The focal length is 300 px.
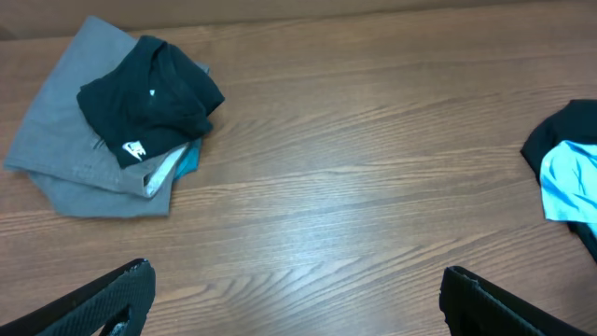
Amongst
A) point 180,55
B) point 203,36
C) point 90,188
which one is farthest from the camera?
point 203,36

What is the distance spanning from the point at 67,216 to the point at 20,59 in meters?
0.360

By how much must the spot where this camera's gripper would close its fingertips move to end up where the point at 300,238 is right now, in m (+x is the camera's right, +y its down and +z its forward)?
(0.003, 0.084, 0.418)

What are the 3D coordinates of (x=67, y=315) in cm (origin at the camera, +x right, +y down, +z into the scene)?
(-4.7, 3.0, 6.1)

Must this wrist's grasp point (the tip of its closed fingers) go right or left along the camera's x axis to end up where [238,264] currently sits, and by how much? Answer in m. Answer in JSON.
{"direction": "left", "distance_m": 0.098}

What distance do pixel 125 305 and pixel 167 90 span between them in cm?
43.9

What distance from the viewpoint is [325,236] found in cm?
51.8

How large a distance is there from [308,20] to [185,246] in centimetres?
55.2

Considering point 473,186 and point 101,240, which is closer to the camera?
point 101,240

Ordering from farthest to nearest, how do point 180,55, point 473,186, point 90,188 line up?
1. point 473,186
2. point 180,55
3. point 90,188

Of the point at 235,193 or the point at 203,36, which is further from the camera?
the point at 203,36

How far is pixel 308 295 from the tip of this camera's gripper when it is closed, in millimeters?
421

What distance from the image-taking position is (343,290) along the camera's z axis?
48.8 centimetres

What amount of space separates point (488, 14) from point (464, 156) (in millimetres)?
421

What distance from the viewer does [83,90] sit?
1.528ft

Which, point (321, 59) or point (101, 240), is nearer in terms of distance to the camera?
point (101, 240)

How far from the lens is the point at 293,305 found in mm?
475

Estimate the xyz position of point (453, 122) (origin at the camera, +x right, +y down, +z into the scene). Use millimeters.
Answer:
(318, -95, 623)

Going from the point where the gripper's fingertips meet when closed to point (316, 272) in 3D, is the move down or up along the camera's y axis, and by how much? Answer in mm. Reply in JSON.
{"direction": "down", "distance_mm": 135}

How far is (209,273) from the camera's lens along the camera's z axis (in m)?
0.481

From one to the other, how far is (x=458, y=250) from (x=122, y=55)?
0.662 meters

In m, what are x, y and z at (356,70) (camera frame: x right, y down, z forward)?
(0.123, -0.212, 0.653)

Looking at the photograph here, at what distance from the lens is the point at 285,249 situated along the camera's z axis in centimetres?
50.5

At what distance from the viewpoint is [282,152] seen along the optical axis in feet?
1.863

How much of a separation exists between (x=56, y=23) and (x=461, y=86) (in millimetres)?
856

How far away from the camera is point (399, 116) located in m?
0.618

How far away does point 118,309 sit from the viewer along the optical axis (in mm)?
78
